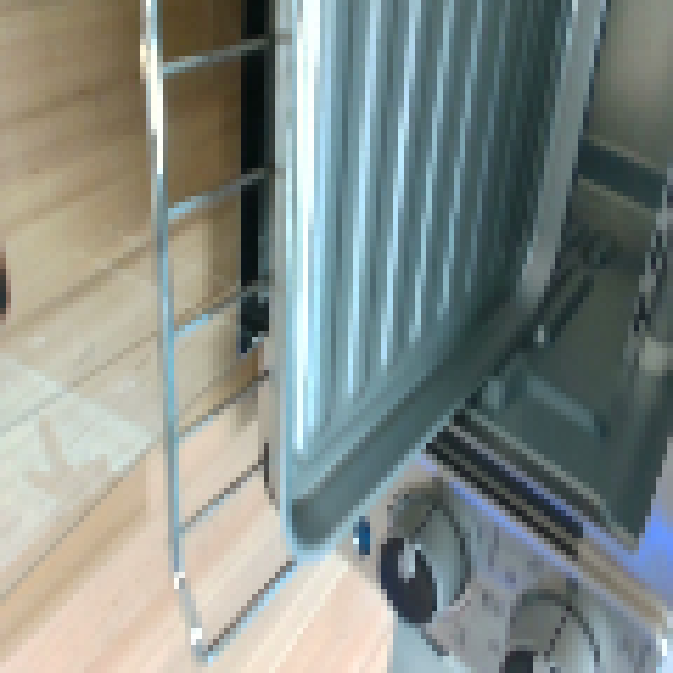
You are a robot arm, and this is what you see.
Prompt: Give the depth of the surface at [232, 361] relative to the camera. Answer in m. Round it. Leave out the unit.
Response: 0.35

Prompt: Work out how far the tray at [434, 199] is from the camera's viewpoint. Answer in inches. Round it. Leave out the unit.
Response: 11

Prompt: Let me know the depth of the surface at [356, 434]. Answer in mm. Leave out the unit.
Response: 259

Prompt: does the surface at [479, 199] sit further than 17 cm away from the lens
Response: Yes

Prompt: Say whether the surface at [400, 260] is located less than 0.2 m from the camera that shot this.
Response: No

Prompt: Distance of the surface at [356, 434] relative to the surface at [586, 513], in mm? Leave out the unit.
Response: 91

